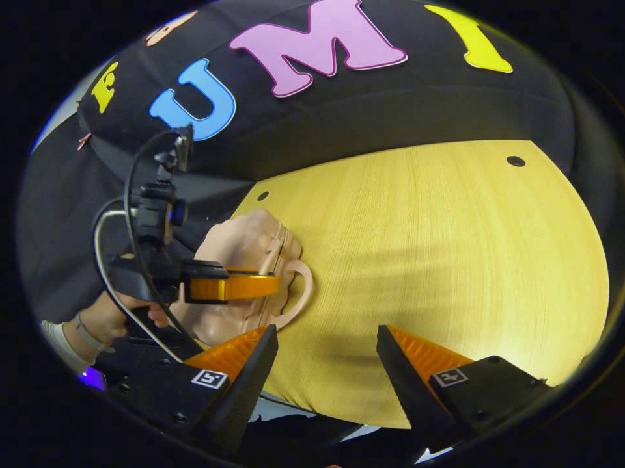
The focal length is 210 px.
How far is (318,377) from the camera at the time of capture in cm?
26.5

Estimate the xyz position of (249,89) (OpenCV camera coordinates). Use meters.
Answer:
(-0.181, -0.459, 0.430)

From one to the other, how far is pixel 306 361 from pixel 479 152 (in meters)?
0.697

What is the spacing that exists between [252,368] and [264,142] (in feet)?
2.383

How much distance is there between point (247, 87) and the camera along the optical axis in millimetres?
423

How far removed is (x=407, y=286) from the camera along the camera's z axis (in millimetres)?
306

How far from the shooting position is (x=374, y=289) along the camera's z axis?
0.333m

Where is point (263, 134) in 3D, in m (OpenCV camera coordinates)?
(-0.167, -0.375, 0.613)

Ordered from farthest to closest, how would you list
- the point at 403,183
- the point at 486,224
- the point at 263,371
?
the point at 403,183 > the point at 486,224 > the point at 263,371

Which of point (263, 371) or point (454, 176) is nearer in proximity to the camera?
point (263, 371)

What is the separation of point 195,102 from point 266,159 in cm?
37.9

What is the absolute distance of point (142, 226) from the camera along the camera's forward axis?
0.552 feet

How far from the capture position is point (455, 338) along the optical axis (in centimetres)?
20.7

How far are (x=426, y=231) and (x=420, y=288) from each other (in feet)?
0.431

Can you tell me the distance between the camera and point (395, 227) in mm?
398

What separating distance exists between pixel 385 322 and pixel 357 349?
0.215 feet

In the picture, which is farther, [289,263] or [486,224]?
[289,263]

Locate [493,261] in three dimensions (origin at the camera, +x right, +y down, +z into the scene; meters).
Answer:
(0.294, 0.049, 0.244)

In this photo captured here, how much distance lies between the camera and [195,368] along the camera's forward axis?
68mm

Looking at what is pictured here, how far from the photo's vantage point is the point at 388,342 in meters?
0.115

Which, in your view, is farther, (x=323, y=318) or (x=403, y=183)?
(x=403, y=183)

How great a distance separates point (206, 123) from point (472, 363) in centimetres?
84.1

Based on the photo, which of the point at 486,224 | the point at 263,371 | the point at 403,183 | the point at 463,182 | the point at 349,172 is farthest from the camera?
the point at 349,172
